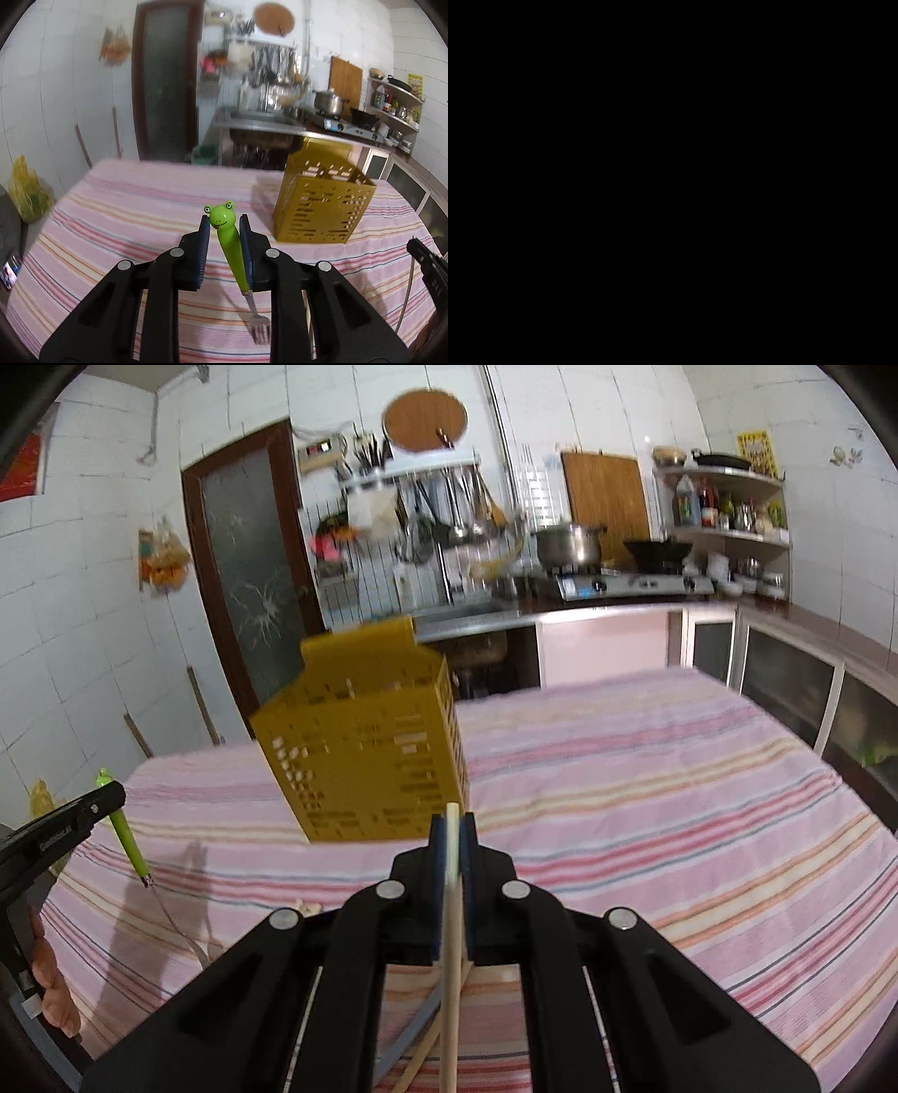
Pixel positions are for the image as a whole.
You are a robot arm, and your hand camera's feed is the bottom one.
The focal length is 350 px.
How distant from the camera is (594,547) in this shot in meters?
1.021

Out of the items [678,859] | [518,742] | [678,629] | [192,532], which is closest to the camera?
[678,859]

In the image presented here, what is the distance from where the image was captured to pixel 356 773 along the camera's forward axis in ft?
0.835

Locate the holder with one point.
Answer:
(365, 757)

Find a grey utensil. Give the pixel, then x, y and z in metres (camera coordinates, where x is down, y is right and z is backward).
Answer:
(416,1026), at (0.165, -0.019, -0.141)

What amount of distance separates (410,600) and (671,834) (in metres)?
1.395

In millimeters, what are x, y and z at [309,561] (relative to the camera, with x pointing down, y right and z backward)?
(-780, -636, -1338)

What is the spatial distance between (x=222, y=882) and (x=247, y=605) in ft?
5.250

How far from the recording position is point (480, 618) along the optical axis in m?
1.023

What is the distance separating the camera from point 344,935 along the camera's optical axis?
2.39 inches

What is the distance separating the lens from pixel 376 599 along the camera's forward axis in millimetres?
1445

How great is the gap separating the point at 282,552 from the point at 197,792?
1366mm

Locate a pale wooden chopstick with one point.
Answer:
(451, 954)

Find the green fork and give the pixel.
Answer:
(127,836)

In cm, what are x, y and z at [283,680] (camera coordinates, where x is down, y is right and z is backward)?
(-27.0, -86.0, -162.0)

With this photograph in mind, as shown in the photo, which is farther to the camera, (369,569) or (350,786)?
(369,569)

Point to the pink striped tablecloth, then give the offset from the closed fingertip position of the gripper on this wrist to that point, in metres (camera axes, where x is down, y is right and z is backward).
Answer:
(645, 813), offset (0.030, 0.160, -0.118)

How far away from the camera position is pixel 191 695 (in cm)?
150.4

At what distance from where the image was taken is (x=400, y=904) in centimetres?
7.4

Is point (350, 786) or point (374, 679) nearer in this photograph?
point (350, 786)

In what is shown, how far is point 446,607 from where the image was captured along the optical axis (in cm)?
133.1

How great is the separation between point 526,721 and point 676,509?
5.761 feet
